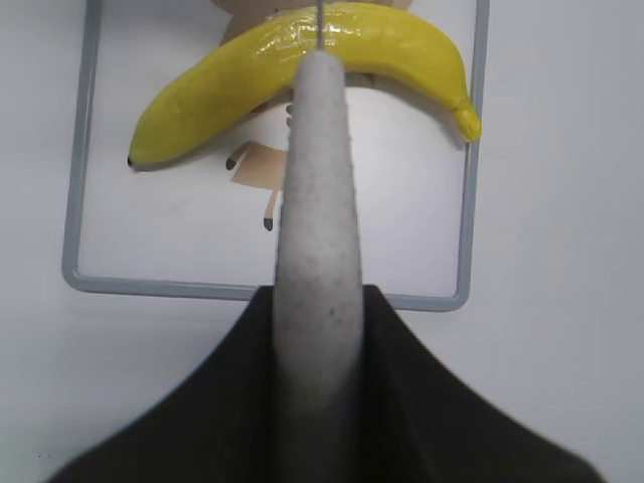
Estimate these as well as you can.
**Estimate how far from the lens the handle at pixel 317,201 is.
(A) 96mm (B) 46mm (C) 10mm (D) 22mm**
(A) 96mm

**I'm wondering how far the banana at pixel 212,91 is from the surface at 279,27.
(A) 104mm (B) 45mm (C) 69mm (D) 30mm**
(B) 45mm

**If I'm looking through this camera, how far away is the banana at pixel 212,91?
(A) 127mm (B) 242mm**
(B) 242mm

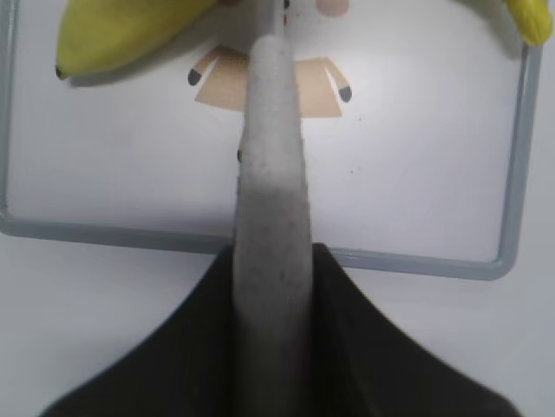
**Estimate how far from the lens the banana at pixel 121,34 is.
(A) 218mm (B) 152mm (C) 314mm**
(B) 152mm

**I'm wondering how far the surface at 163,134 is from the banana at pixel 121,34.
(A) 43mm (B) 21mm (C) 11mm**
(A) 43mm

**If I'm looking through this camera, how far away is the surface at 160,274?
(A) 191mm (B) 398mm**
(A) 191mm

